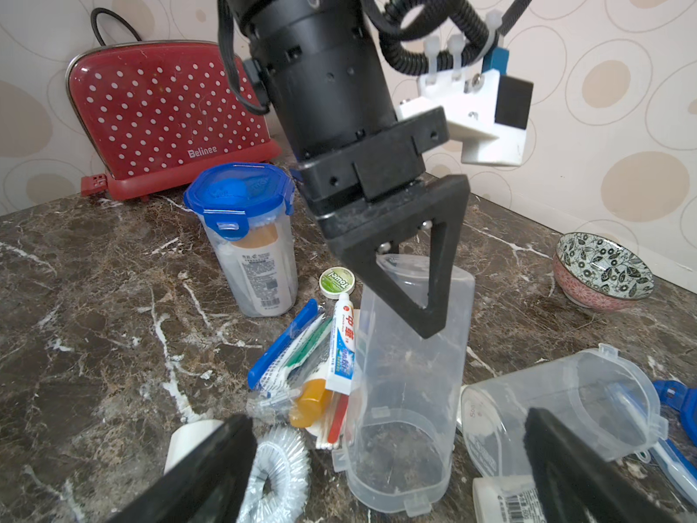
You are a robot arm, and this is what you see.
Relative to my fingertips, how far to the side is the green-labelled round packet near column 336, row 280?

7.1 centimeters to the left

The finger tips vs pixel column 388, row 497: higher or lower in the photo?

Higher

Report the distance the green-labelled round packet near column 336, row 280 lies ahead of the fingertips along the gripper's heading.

Approximately 26.6 centimeters

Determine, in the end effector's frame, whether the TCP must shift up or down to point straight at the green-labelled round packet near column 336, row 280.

Down

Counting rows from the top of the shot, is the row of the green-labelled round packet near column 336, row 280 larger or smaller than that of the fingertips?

Smaller

